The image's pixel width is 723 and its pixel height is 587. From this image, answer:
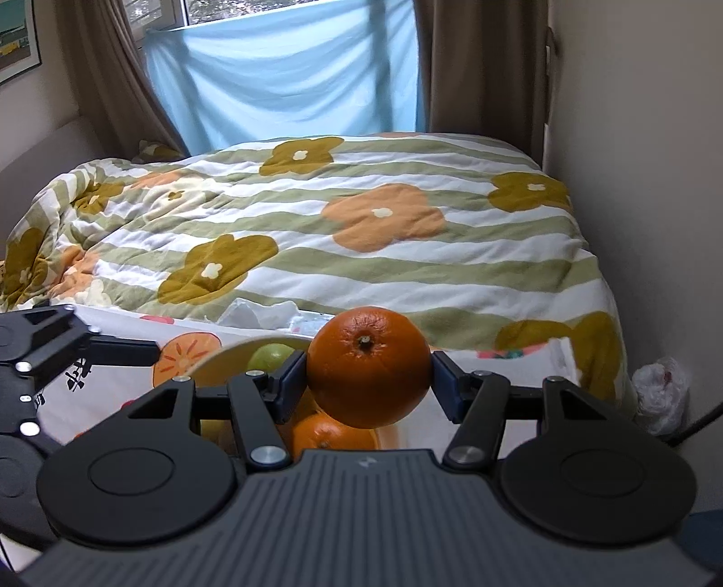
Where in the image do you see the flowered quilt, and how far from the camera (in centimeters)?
(362, 226), 75.0 centimeters

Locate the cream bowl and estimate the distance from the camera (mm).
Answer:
(213, 361), 264 mm

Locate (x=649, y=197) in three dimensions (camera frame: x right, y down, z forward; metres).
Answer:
(0.655, -0.187, 0.553)

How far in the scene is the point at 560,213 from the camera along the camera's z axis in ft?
2.223

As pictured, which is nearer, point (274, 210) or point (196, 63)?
point (274, 210)

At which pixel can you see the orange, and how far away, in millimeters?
(368, 366), 118 millimeters

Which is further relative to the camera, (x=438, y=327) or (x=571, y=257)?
(x=571, y=257)

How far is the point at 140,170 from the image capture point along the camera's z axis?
118.3 centimetres

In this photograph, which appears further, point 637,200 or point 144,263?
point 144,263

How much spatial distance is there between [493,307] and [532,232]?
0.234 m

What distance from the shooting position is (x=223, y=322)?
1.522 feet

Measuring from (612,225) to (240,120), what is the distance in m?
1.565

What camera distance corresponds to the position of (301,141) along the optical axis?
3.729 ft

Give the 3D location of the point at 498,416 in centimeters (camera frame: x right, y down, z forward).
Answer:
(3.2, 3.3, 7.1)

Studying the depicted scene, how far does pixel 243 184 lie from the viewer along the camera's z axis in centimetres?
100.1

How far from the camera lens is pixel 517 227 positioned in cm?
68.4

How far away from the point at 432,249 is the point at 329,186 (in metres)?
0.380

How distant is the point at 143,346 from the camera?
0.582ft

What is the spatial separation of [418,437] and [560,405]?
191 mm

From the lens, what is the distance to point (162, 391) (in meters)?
0.078
